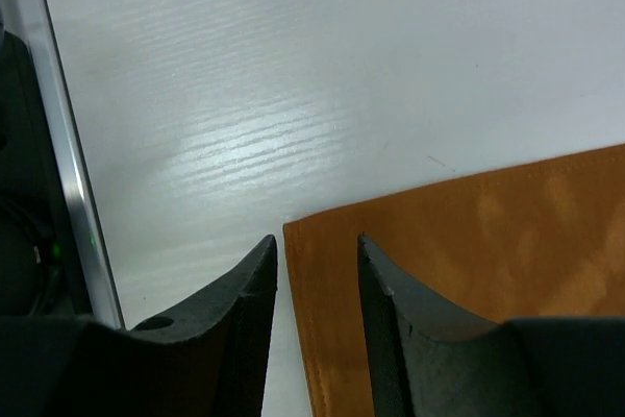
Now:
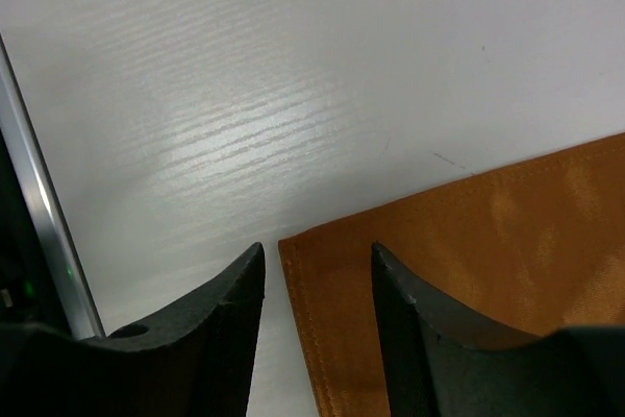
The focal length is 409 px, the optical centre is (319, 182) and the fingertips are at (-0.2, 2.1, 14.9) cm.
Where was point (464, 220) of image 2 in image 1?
[451, 217]
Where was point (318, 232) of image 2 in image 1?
[319, 218]
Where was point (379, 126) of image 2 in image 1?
[380, 128]
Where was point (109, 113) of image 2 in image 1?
[142, 98]
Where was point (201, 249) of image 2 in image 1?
[210, 227]
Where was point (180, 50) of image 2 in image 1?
[208, 49]
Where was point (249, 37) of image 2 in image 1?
[269, 41]
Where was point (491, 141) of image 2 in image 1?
[479, 147]
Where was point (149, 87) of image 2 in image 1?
[178, 78]
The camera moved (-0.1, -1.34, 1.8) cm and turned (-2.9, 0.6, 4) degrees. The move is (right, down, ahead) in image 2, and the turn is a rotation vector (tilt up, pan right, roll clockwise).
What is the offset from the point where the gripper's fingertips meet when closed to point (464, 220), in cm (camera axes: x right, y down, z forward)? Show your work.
Match in image 1: (451, 217)
Lens distortion: small
Corrected for the turn = (451, 217) rotated by (2.9, -0.6, -4) degrees = (447, 187)
Parallax in y = 187 - 220 = -33 px
Pixels from centre = 187 - 182 = 5 px
Depth = (focal length × move down - pixels from centre × move ahead) / parallax = (409 × (-1.34) - 5 × 1.8) / (-33) = (-548.06 - 9) / (-33) = -557.06 / (-33) = 16.9 cm
Right of the camera = (x - centre x) × depth / focal length = (464 - 319) × 16.9 / 409 = 6.0 cm
Down from the camera = (y - centre y) × depth / focal length = (220 - 182) × 16.9 / 409 = 1.6 cm
From the fingertips = (right, down, depth) - fingertips = (6.0, 1.6, 16.9) - (-0.2, 2.1, 14.9) = (6.2, -0.5, 2.0) cm
Would closing now pinch that exact spot? no
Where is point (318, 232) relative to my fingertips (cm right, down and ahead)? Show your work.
Match in image 1: (319, 218)
Lens distortion: small
Corrected for the turn = (319, 218) rotated by (2.9, -0.6, -4) degrees = (317, 197)
Parallax in y = 197 - 232 = -35 px
Pixels from centre = 197 - 182 = 15 px
Depth = (focal length × move down - pixels from centre × move ahead) / parallax = (409 × (-1.34) - 15 × 1.8) / (-35) = (-548.06 - 27) / (-35) = -575.06 / (-35) = 16.4 cm
Right of the camera = (x - centre x) × depth / focal length = (318 - 319) × 16.4 / 409 = 0.0 cm
Down from the camera = (y - centre y) × depth / focal length = (232 - 182) × 16.4 / 409 = 2.0 cm
From the fingertips = (right, down, depth) - fingertips = (0.0, 2.0, 16.4) - (-0.2, 2.1, 14.9) = (0.2, -0.1, 1.5) cm
Would closing now pinch that exact spot? maybe
